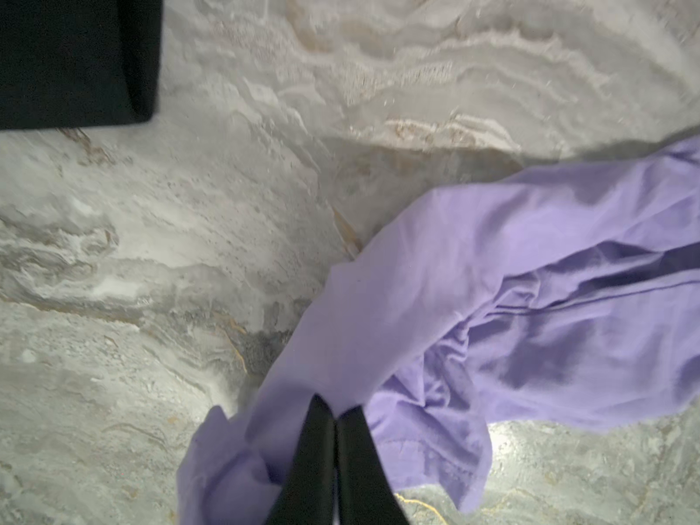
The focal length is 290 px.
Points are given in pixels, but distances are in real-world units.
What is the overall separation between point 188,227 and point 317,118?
129mm

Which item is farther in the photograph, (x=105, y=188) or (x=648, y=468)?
(x=648, y=468)

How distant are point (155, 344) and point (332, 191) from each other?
179mm

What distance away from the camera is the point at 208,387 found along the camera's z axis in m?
0.231

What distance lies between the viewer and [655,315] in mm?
218

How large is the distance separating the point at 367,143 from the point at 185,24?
0.544ft

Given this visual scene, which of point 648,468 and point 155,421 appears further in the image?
point 648,468

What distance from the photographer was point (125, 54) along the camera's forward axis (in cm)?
18.9

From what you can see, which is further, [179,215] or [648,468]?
[648,468]

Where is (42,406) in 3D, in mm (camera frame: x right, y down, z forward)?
(-240, 105, 223)

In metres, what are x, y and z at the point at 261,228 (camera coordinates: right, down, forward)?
(-0.070, -0.026, 0.227)

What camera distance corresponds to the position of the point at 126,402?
22.8 cm

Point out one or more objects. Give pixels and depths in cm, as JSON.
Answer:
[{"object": "black shirt", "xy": [36, 58], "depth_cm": 17.6}]

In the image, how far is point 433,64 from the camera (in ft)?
0.753

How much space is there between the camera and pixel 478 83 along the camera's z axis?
0.764ft

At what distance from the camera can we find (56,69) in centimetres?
17.7

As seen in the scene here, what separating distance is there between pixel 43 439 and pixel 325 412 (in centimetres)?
28.2

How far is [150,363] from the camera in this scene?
0.227 meters
